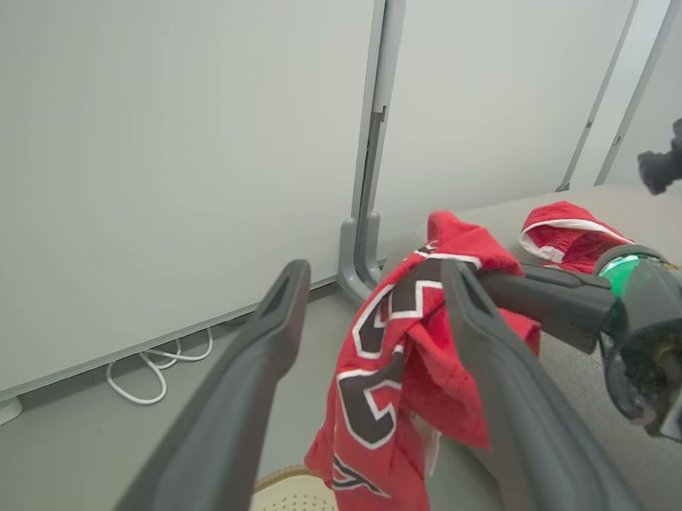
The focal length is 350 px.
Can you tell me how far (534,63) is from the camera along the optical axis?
935 mm

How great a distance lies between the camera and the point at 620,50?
1.09 m

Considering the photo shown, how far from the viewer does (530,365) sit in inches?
2.56

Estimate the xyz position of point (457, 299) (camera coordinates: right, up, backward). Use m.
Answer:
(0.029, -0.011, -0.085)

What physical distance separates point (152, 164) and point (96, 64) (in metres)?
0.15

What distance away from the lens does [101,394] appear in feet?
2.27

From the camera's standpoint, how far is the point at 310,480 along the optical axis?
435 millimetres

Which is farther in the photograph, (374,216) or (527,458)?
(374,216)

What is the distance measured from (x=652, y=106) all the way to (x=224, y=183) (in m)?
1.42

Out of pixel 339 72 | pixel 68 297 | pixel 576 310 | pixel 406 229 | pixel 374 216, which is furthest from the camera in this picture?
pixel 406 229

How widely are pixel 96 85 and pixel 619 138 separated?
1.58 m

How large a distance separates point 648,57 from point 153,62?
1.48 meters

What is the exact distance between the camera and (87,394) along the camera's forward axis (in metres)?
0.69

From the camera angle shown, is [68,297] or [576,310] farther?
[68,297]

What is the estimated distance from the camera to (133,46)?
0.48 m

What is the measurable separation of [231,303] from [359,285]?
1.021ft

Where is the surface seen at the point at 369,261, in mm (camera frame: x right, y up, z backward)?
(82, -16, -958)

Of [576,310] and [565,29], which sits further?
[565,29]

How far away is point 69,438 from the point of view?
615 mm

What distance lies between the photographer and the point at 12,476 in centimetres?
55.8

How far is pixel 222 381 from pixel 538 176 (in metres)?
1.50

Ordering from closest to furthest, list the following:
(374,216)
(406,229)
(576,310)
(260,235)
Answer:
(576,310)
(260,235)
(374,216)
(406,229)

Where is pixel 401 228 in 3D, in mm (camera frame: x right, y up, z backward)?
(178, 78, -994)
